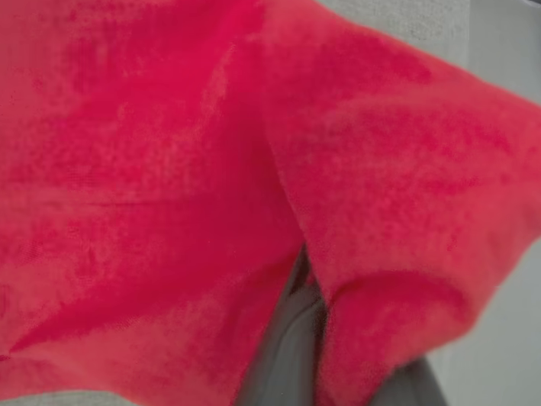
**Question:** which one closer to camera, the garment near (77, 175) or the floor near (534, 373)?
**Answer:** the garment

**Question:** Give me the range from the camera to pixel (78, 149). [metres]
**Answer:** Depth: 0.155 metres.

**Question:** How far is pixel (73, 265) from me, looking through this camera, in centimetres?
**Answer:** Close to 15.6 centimetres.

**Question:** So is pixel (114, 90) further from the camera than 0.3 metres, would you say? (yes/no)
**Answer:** No.

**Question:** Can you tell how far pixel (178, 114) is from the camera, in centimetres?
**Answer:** It's about 15.5 centimetres away.

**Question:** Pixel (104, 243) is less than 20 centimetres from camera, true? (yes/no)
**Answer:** Yes.

